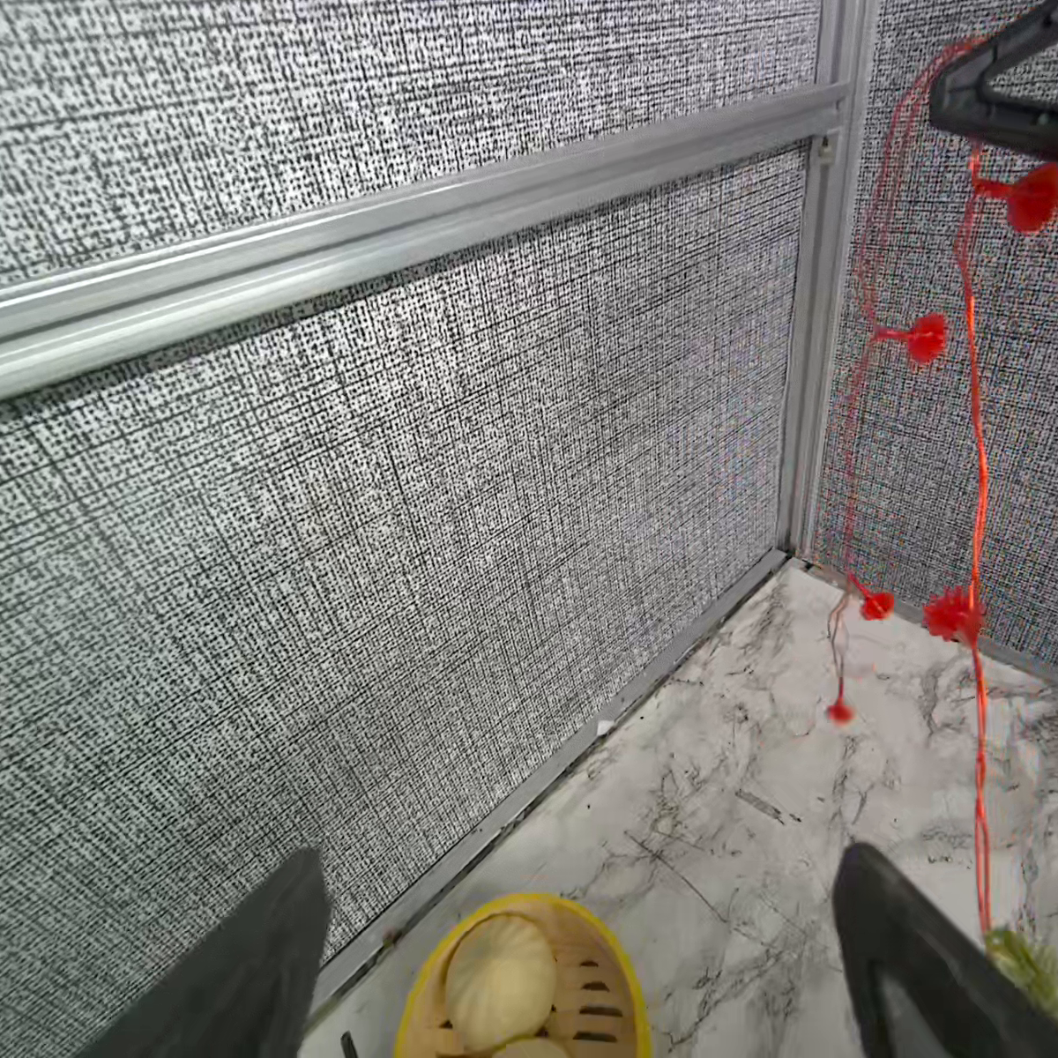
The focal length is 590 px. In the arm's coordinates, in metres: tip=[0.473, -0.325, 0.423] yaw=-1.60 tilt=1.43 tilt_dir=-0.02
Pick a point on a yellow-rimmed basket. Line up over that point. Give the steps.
Yellow-rimmed basket: at (598, 1023)
Going straight down, the gripper lands: below the image
Offset right in the image ≈ -0.024 m
Offset up in the image ≈ 0.102 m
Image right, in the arm's axes = (cos(yaw), sin(yaw)) = (cos(-1.60), sin(-1.60)) = (-0.029, -1.000)
Image up, in the arm's axes = (-sin(yaw), cos(yaw)) = (1.000, -0.029)
Move = offset right * image right + offset up * image up = -0.024 * (-0.029, -1.000) + 0.102 * (1.000, -0.029) = (0.103, 0.021) m
Goal = tip + move = (0.473, -0.325) + (0.103, 0.021) = (0.576, -0.304) m
Distance to move = sqrt(0.103^2 + 0.021^2) = 0.105 m
Lined up to begin with (within 0.02 m)? 0.105 >= 0.02, so no
